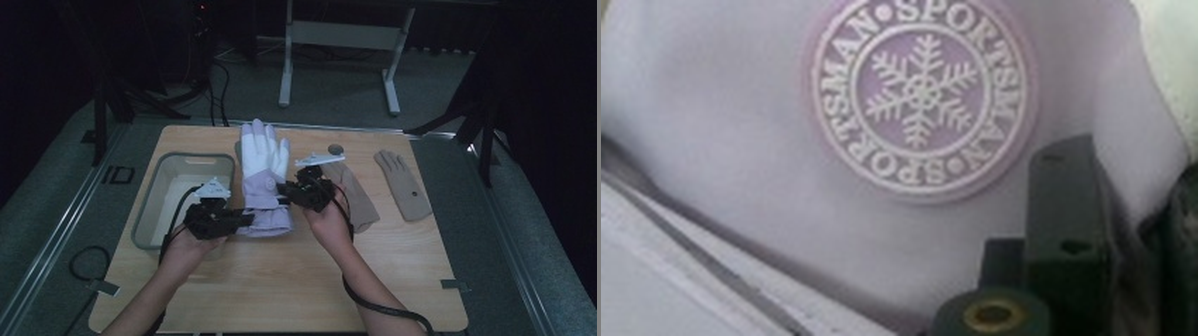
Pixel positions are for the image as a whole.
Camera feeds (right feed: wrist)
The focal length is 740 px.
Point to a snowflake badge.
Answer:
[918, 82]

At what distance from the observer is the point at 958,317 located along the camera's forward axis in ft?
0.235

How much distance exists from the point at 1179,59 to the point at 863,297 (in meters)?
0.052

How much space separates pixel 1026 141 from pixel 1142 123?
0.015 metres

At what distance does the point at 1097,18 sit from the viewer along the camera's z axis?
93 mm

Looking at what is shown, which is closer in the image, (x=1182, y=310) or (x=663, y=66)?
(x=1182, y=310)

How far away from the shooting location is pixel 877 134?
0.316 feet

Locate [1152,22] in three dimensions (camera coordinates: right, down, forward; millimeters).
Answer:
(32, -19, 90)

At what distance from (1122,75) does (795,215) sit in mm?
46

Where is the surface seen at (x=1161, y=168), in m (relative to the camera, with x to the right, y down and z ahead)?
(0.034, 0.000, 0.092)

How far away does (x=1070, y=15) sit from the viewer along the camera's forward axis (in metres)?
0.092

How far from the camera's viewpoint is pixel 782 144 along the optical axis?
0.100 m

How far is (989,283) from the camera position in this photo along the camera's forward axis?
84 mm

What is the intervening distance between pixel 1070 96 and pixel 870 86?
26 millimetres

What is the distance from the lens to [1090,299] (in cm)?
7.5

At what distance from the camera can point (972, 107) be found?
94 mm
